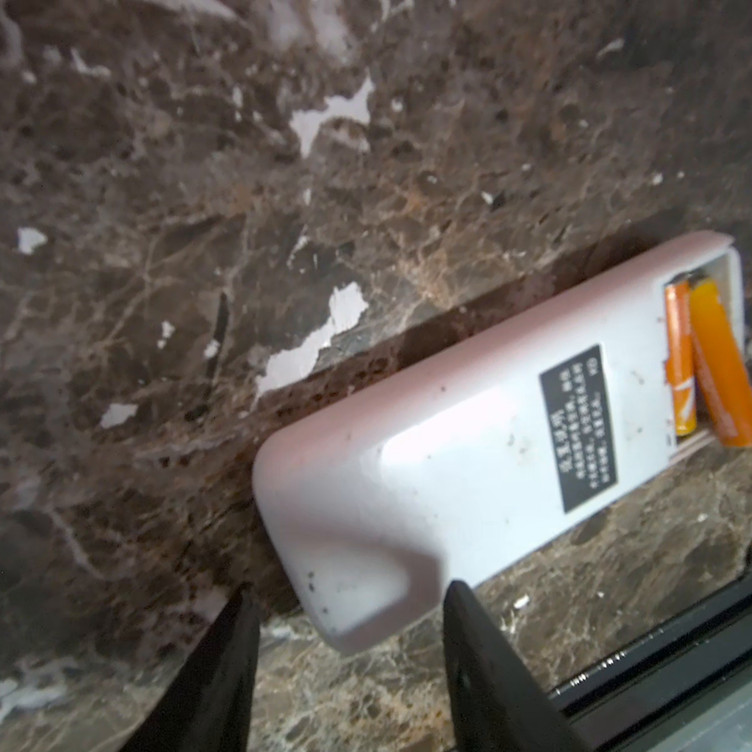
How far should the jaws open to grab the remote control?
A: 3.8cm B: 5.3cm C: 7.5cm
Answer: B
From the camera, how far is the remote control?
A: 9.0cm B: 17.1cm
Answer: A
